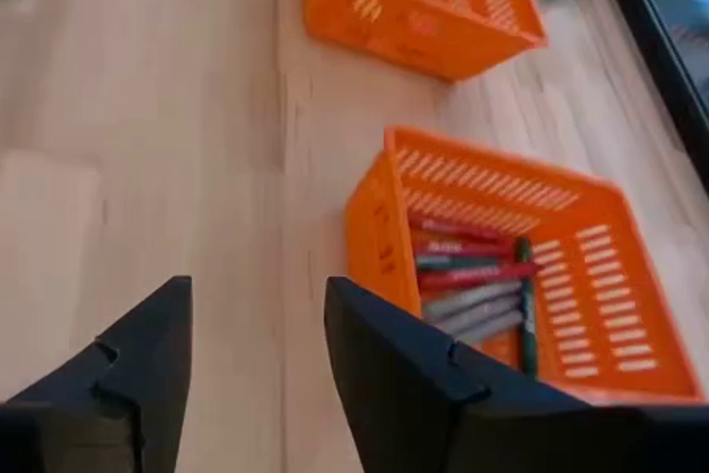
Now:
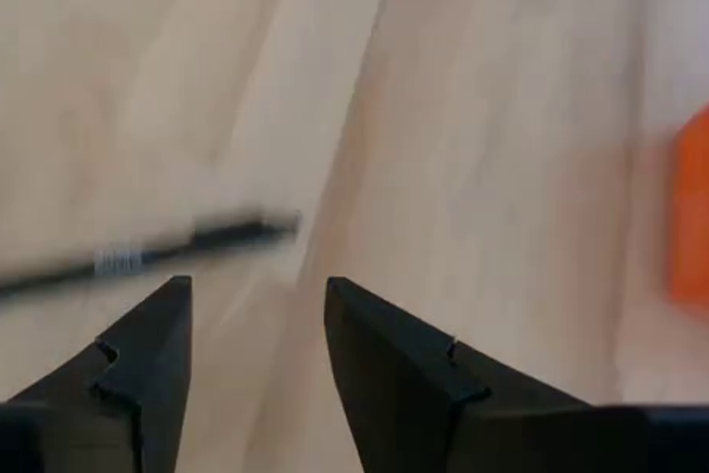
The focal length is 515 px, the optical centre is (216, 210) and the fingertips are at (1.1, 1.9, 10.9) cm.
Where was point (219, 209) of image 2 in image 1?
out of view
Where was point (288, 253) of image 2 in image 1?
[21, 0]
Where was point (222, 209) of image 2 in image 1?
out of view
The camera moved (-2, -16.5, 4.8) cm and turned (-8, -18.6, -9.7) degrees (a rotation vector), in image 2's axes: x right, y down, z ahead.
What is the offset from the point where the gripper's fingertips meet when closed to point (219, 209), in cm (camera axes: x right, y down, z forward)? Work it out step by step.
Match in image 1: out of view, so can't triangulate
Depth by eye ≈ 20.3 cm
Right of the camera = (x − centre x) × depth / focal length = (219 − 216) × 20.3 / 515 = 0.1 cm
Down from the camera = (y − centre y) × depth / focal length = (209 − 210) × 20.3 / 515 = 0.0 cm
Offset = (right, down, depth) − fingertips = (0.1, 0.0, 20.3) − (1.1, 1.9, 10.9) = (-1.0, -1.9, 9.4) cm
Between the fingers? no
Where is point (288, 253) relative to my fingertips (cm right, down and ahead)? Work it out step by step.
Match in image 1: (21, 0)
Lens distortion: small
Corrected for the turn = (21, 0) rotated by (8, 18.6, 9.7) degrees = (233, -92)
Disparity in y = -92 − 253 = -345 px
Pixels from centre = -92 − 210 = -302 px
Depth = (focal length × move down − pixels from centre × move ahead) / disparity = (515 × (-16.5) − (-302) × 4.8) / (-345) = (-8497.5 − (-1449.6)) / (-345) = -7047.9 / (-345) = 20.4 cm
Right of the camera = (x − centre x) × depth / focal length = (288 − 216) × 20.4 / 515 = 2.9 cm
Down from the camera = (y − centre y) × depth / focal length = (253 − 210) × 20.4 / 515 = 1.7 cm
Offset = (right, down, depth) − fingertips = (2.9, 1.7, 20.4) − (1.1, 1.9, 10.9) = (1.8, -0.2, 9.5) cm
Between the fingers? no
